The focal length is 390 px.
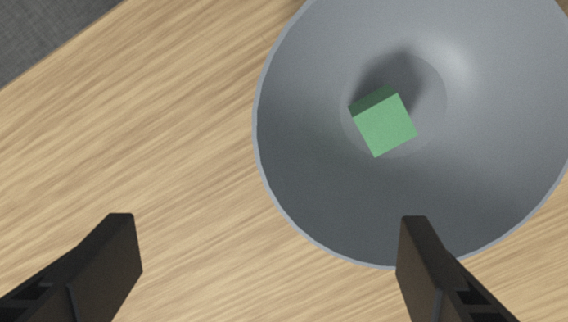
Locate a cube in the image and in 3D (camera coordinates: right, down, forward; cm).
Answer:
(382, 120), at (6.6, -2.7, 25.3)

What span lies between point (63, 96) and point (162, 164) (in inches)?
3.41

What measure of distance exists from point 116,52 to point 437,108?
0.237 m

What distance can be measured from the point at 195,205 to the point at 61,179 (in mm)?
109

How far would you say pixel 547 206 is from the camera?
1.014 feet

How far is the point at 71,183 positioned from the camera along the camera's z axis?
0.324 meters

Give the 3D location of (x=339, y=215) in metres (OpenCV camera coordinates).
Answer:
(0.040, 0.040, 0.279)

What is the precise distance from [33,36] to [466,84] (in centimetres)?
106.5

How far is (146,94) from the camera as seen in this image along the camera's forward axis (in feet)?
0.964

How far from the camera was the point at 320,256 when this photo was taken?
338 mm

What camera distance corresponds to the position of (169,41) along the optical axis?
10.98 inches

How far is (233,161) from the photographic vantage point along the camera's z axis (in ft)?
1.015

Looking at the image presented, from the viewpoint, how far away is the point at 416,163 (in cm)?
29.5

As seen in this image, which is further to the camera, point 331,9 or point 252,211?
point 252,211

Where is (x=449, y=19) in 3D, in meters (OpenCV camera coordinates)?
(0.107, -0.091, 0.244)

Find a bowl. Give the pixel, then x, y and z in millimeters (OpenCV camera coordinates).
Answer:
[457, 88], at (125, -52, 273)

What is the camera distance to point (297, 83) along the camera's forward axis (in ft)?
0.847
